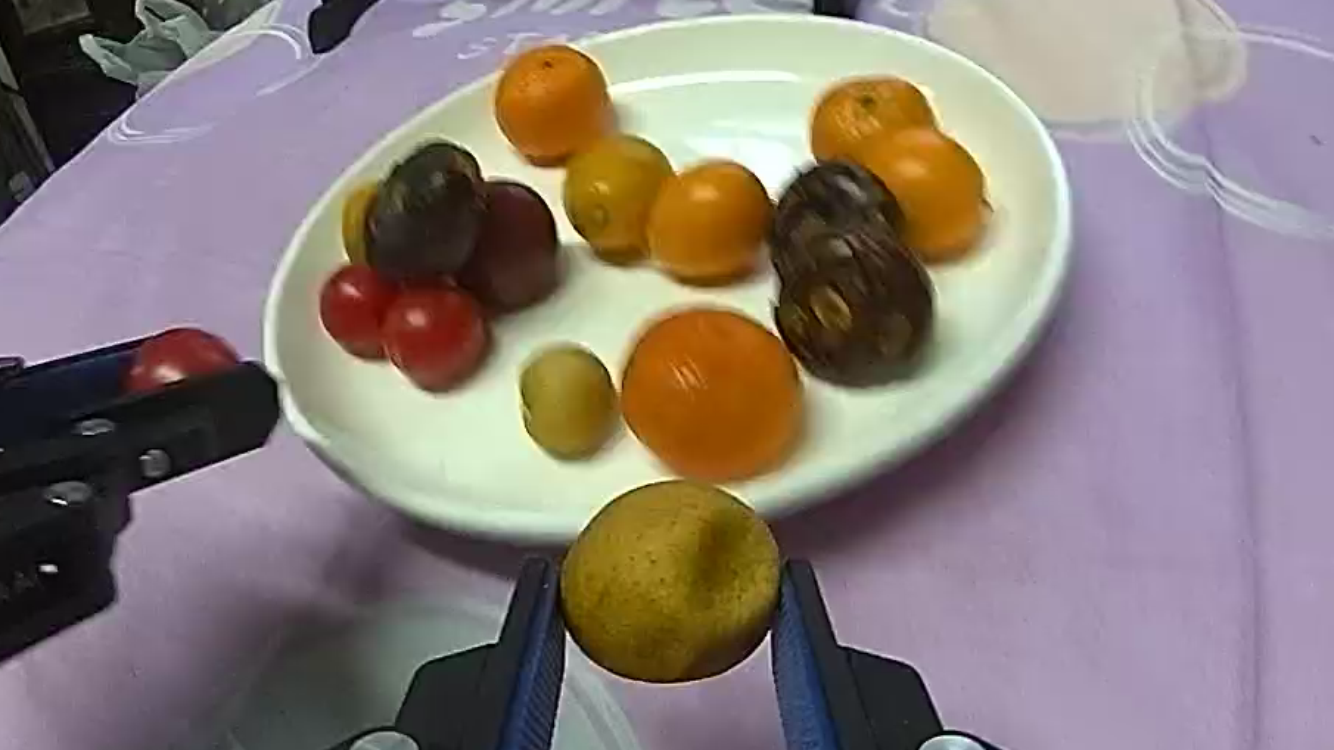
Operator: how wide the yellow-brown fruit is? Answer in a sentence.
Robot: I'd put it at 2.9 cm.
